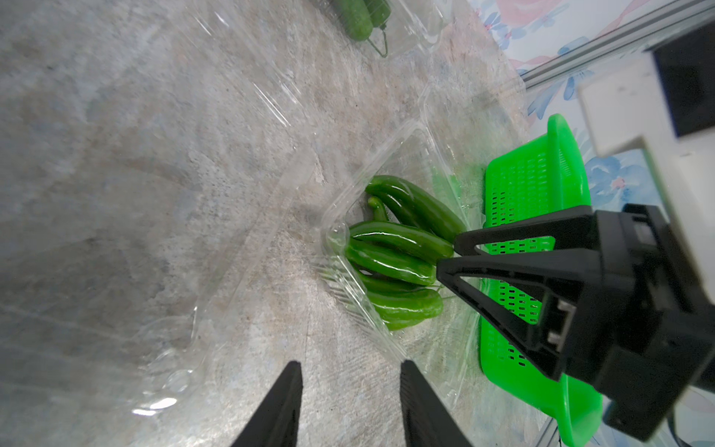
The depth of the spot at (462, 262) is sixteen centimetres.
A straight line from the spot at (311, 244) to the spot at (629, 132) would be seventeen centimetres long.
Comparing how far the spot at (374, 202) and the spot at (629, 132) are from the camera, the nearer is the spot at (629, 132).
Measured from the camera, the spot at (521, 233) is seventeen centimetres away.
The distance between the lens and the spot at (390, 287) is eighteen centimetres.
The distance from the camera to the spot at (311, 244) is eighteen centimetres.
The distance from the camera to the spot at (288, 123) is eighteen centimetres.
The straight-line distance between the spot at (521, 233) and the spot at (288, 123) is seventeen centimetres.
